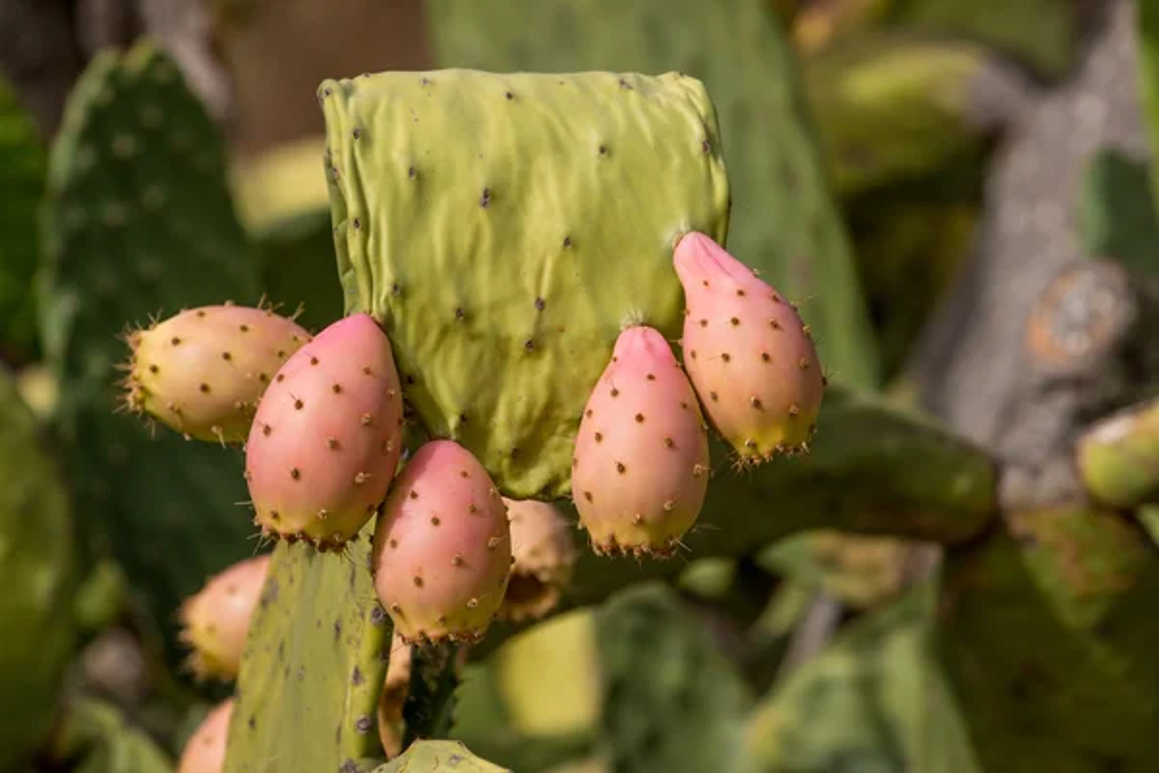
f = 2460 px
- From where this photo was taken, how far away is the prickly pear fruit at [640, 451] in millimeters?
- about 735 mm
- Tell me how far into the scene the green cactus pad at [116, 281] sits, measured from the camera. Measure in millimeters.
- about 1266 mm
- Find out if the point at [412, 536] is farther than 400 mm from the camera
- yes
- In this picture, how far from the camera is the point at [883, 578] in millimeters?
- about 1416 mm
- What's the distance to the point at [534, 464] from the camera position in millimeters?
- about 781 mm
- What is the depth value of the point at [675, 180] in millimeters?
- about 784 mm
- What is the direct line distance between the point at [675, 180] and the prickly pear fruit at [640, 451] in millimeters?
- about 99 mm
